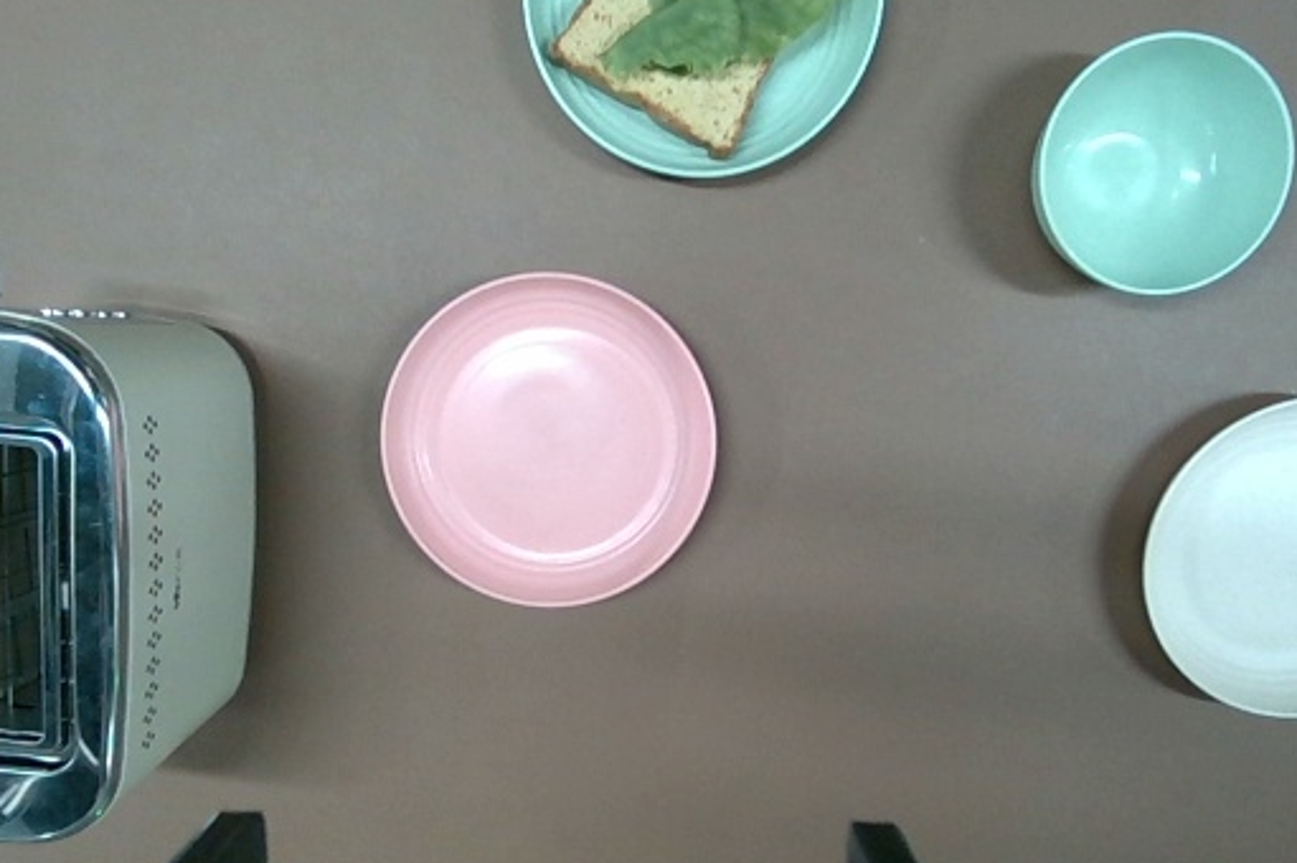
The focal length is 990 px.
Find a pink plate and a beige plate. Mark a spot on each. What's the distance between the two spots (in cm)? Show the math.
Pink plate: at (549, 440), depth ≈ 60.3 cm
Beige plate: at (1290, 554), depth ≈ 59.2 cm
Difference in the image plane ≈ 45.5 cm
Depth difference = 60.3 - 59.2 = 1.1 cm
Straight-line distance = √(difference in the image plane² + depth difference²) = √(45.5² + 1.1²) = 45.5 cm
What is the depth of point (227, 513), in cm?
55.3
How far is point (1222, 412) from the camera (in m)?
0.591
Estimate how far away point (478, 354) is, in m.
0.594
